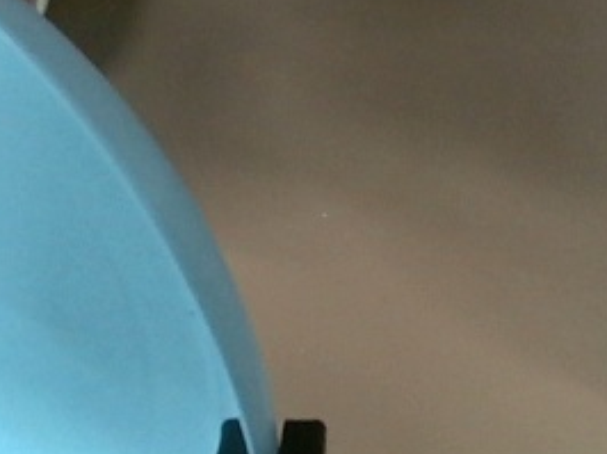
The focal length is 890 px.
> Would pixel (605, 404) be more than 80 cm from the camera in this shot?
no
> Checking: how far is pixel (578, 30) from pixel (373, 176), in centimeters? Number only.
10.7
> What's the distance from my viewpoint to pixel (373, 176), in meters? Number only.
0.353
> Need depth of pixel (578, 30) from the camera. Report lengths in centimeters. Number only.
27.4
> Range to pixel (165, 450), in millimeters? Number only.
180
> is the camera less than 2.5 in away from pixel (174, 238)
no
